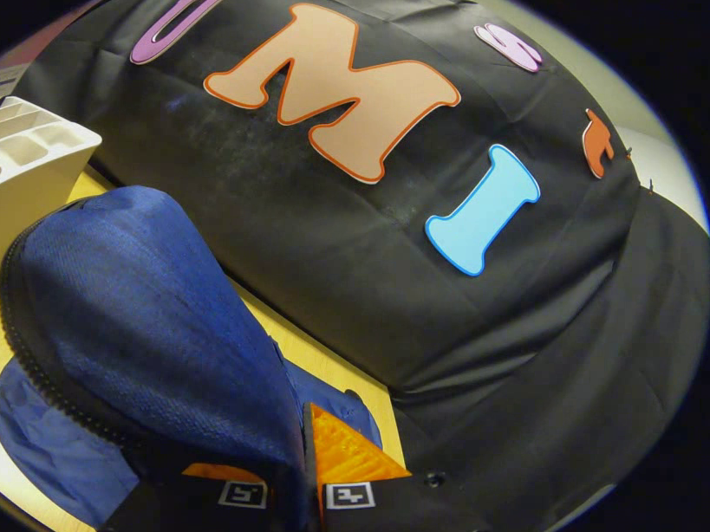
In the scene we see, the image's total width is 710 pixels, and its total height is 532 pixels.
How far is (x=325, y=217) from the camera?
1.591 feet

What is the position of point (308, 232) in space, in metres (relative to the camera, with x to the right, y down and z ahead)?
(-0.082, -0.069, 0.491)

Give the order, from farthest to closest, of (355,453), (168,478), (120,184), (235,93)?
(120,184), (235,93), (355,453), (168,478)

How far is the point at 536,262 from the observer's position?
0.561 metres

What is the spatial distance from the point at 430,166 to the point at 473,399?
27.89 inches

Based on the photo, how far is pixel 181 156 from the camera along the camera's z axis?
41.2 cm

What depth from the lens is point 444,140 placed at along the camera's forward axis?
0.450m

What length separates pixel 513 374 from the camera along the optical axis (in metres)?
0.675

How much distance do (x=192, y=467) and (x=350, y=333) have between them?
52.4cm

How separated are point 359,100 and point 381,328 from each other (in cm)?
50.2

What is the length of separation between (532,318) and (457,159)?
479 mm

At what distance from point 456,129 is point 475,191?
13.8cm

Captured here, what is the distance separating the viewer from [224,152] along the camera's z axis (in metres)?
0.420

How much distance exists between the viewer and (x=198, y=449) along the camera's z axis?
0.063 m

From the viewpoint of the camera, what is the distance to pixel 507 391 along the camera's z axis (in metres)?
0.659

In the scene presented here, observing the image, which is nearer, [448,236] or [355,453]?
[355,453]

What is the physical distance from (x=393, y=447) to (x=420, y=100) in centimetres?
70.4

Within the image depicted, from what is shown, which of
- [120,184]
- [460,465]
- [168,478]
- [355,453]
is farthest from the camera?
[460,465]

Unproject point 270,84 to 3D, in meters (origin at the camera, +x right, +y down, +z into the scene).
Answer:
(-0.118, -0.354, 0.361)

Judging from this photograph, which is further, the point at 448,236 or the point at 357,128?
the point at 448,236

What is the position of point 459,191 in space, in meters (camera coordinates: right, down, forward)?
(0.205, -0.160, 0.491)

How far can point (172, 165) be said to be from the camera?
41.6cm

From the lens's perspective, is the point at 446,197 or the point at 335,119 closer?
the point at 335,119
